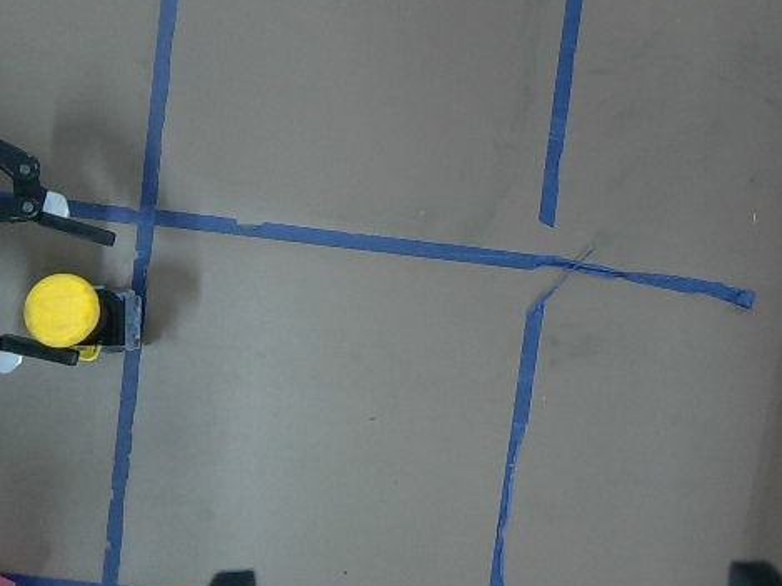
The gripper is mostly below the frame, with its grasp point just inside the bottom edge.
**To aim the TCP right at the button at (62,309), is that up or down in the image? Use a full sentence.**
To face the button at (62,309) head-on, the arm should shift in its camera frame up.

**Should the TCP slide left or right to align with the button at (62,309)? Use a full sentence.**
To bring the tool in line with the button at (62,309), nudge it left.

